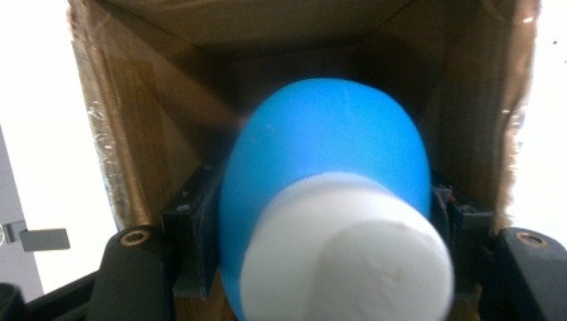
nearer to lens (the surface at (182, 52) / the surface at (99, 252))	the surface at (182, 52)
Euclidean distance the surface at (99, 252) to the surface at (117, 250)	272 millimeters
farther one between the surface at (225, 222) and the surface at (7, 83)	the surface at (7, 83)
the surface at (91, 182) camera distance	265 millimeters
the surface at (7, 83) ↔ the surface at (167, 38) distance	249 millimeters
